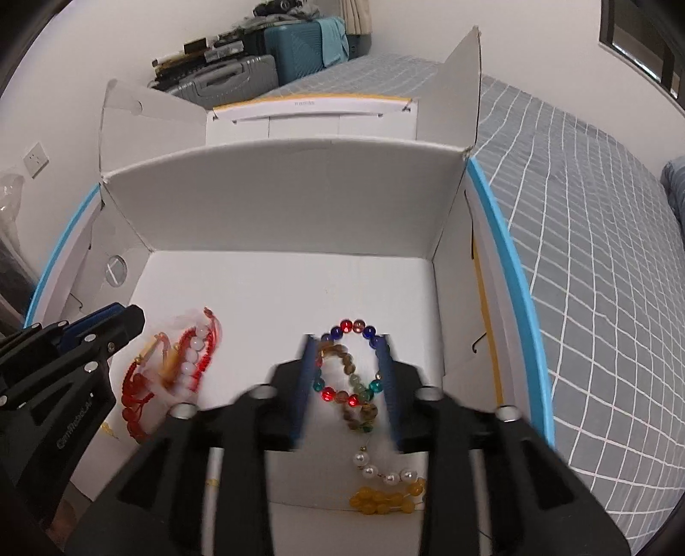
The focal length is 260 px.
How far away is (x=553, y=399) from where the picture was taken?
0.16 meters

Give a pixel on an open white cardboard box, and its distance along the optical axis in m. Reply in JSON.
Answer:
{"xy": [291, 205], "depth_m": 0.201}

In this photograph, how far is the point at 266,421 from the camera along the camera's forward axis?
2.69 inches

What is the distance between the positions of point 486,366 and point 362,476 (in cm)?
11.4

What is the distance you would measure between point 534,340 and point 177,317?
271 millimetres

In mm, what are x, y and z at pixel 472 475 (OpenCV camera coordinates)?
(28, 45, 43)

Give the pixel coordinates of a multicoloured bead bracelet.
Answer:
(349,327)

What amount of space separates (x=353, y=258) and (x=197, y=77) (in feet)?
2.57

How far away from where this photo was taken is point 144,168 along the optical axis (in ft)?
0.52

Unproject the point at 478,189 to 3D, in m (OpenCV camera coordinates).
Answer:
(0.075, -0.053, 0.136)

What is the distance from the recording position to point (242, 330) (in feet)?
0.68

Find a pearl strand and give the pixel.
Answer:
(391, 479)

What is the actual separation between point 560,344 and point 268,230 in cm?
29.9

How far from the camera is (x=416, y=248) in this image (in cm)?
23.5

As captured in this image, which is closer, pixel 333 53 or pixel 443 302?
pixel 443 302

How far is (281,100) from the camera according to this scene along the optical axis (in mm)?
331

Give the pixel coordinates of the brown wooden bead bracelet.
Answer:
(348, 372)

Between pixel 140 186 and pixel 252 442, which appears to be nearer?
pixel 252 442

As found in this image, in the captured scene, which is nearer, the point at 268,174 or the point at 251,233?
the point at 268,174

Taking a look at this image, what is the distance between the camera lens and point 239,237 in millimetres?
235

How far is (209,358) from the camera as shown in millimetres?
191

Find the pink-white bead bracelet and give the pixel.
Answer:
[190,354]
